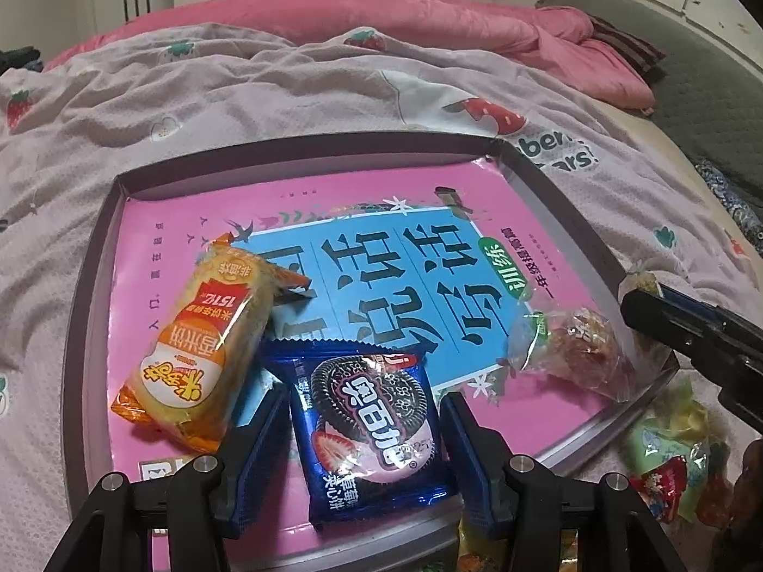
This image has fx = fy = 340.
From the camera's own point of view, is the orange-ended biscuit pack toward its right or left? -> left
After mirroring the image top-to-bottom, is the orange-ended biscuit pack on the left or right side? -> left
